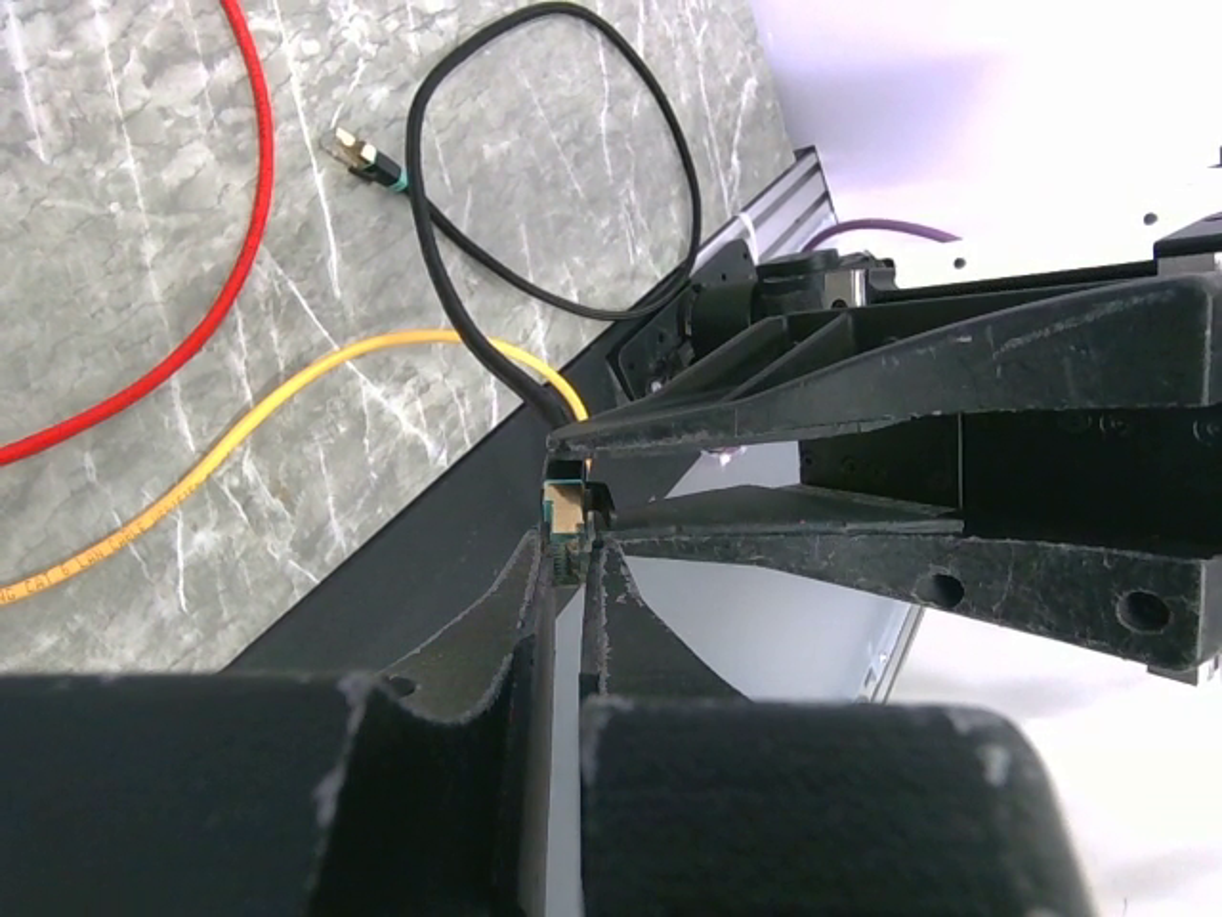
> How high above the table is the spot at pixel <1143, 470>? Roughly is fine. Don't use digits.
Three hundred thirteen millimetres.
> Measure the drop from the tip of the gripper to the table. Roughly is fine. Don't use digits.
Two hundred twenty-six millimetres.
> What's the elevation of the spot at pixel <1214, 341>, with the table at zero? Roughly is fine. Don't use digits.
Three hundred twenty-four millimetres.
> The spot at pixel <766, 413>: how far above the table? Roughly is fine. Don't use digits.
Two hundred fifty-five millimetres.
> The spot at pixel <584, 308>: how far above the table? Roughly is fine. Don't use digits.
Zero millimetres.
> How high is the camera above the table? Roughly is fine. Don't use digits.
Three hundred thirty millimetres.
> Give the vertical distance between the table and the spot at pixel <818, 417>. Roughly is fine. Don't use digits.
Two hundred sixty-four millimetres.
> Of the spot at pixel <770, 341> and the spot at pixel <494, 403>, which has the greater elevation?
The spot at pixel <770, 341>.
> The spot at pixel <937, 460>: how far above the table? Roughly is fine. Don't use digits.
Two hundred seventy-three millimetres.
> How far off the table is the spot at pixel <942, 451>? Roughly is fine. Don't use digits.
Two hundred seventy-four millimetres.
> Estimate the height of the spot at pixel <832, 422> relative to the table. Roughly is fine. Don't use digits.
Two hundred sixty-six millimetres.
